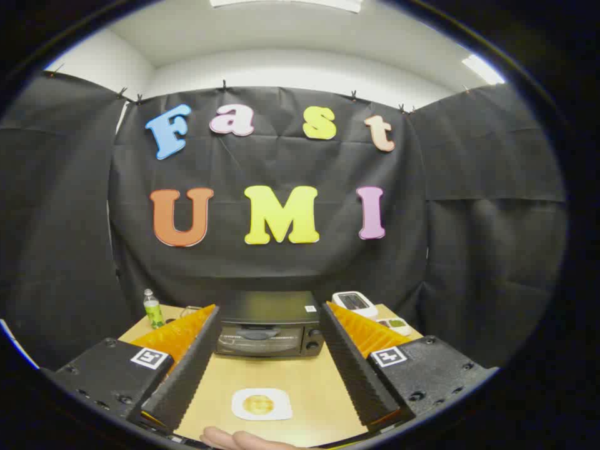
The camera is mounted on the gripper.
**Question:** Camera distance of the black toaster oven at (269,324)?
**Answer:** 18.5 inches

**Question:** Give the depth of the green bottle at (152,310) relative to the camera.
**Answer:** 20.4 inches

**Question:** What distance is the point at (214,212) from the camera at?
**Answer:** 34.6 inches

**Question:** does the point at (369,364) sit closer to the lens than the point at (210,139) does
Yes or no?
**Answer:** yes

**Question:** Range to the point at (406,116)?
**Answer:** 46.6 inches

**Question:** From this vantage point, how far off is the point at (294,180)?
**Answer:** 39.4 inches

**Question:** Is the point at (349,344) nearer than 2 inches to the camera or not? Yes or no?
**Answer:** no

